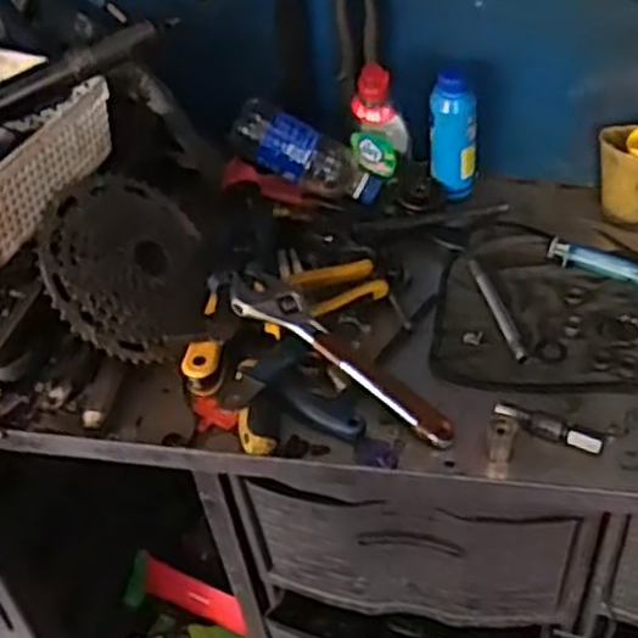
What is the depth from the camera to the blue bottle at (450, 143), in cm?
91.9
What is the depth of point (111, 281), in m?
0.76
